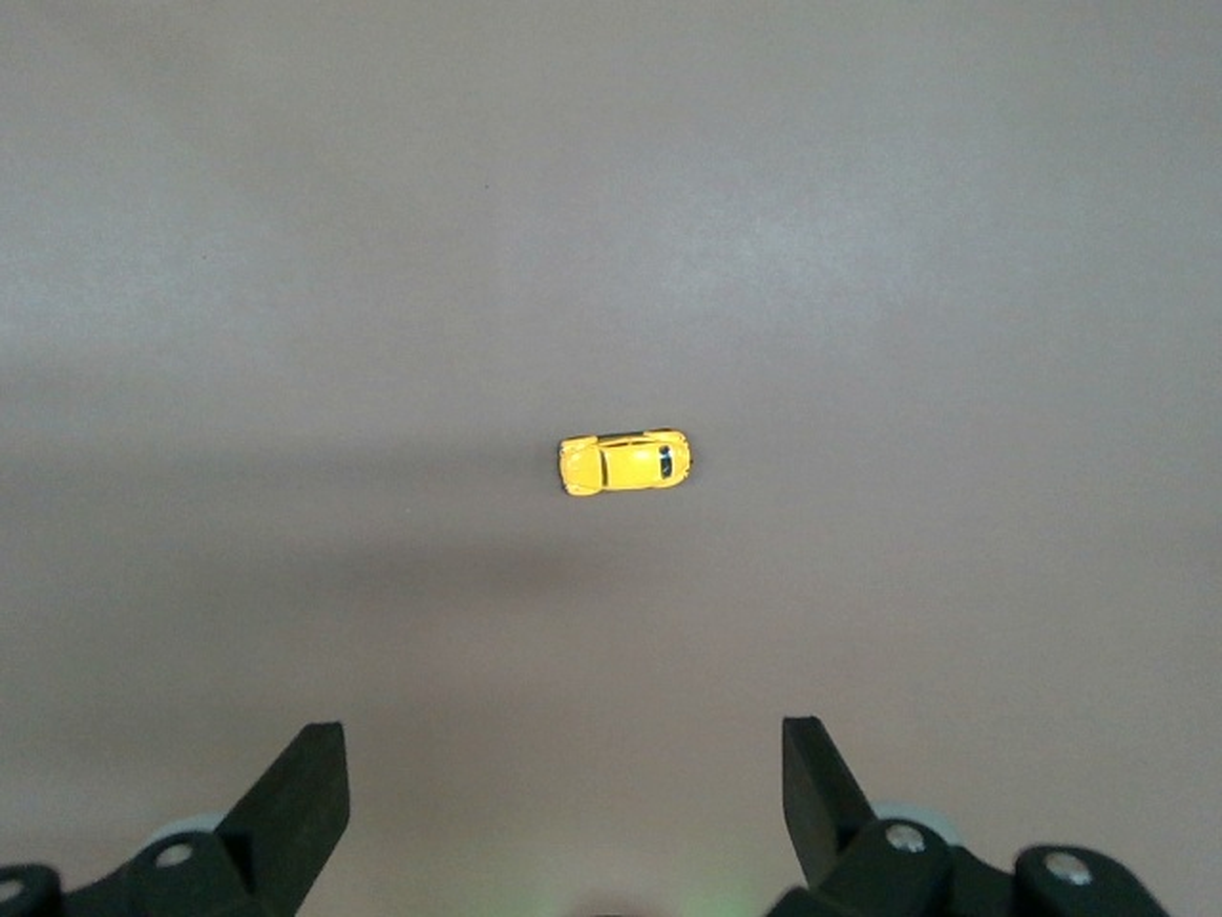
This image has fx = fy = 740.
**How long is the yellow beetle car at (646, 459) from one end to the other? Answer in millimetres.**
About 106 mm.

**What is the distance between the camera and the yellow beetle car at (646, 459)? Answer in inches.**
About 23 in.

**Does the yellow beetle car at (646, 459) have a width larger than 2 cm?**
Yes.

